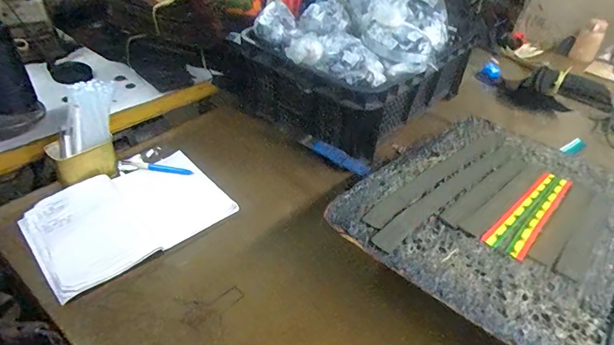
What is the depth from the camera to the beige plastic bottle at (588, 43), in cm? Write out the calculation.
Opposite edges: (599, 18), (578, 62)
Physical size across the line of sight ≈ 17.9 cm
Apparent size = √((599 - 578)² + (62 - 18)²) = 49 px
Focal length ≈ 390 px
Depth = focal length · physical size / apparent size = 390 · 17.9 / 49 = 142.5 cm
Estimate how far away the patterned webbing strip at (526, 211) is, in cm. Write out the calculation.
Opposite edges: (551, 173), (500, 251)
Physical size across the line of sight ≈ 13.4 cm
Apparent size = √((551 - 500)² + (251 - 173)²) = 93 px
Depth = focal length · physical size / apparent size = 390 · 13.4 / 93 = 56.2 cm
